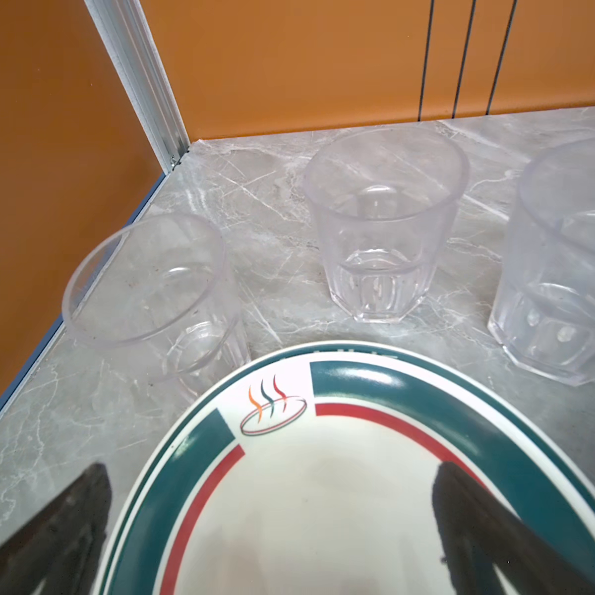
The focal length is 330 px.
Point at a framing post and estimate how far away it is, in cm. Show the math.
Position in the image: (140, 77)
Edge pixels: (124, 88), (164, 70)
Size in the image = sqrt((164 - 124)^2 + (88 - 70)^2) = 44 px
Real size ≈ 5.8 cm
Distance = focal length * real size / size in the image = 330 * 5.8 / 44 = 43.5 cm
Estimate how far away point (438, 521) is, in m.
0.096
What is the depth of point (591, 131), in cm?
30.2
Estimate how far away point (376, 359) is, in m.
0.165
